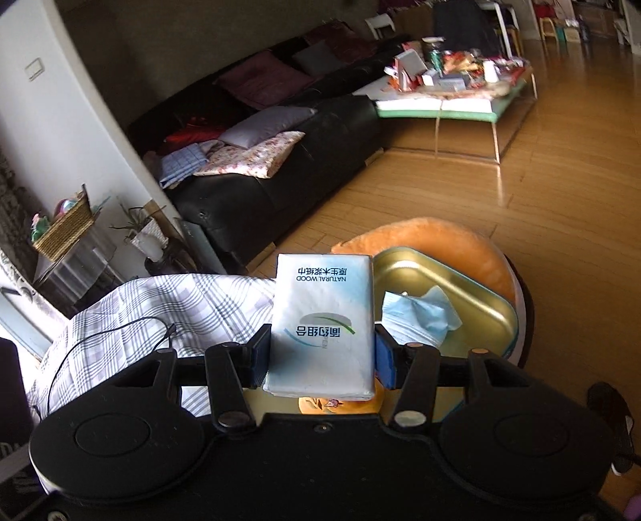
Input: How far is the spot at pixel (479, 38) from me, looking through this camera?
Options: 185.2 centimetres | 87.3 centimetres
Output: 185.2 centimetres
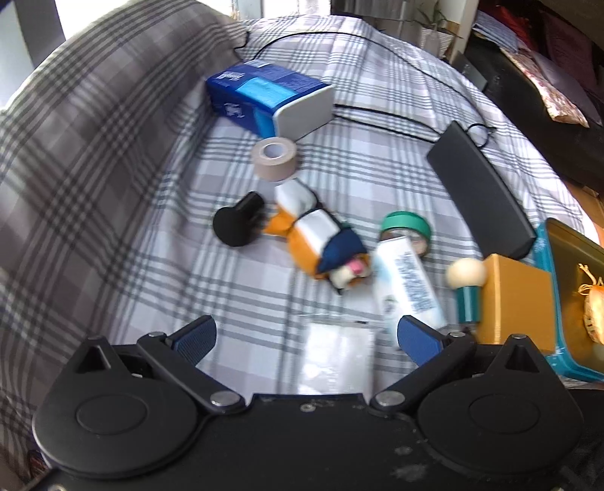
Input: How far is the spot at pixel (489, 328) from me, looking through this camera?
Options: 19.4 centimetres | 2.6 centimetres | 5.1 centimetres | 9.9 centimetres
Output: 19.4 centimetres
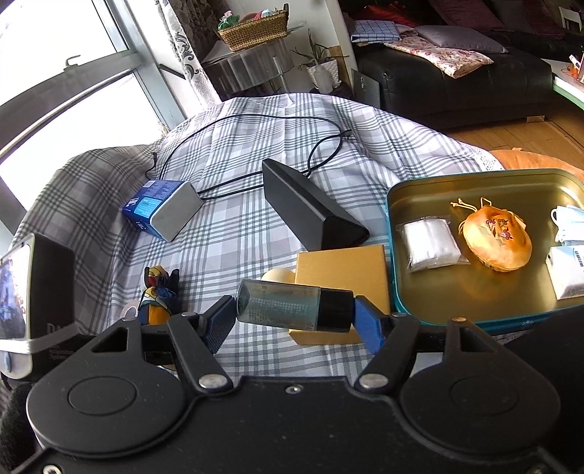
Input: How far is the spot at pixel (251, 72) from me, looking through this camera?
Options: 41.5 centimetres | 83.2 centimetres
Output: 83.2 centimetres
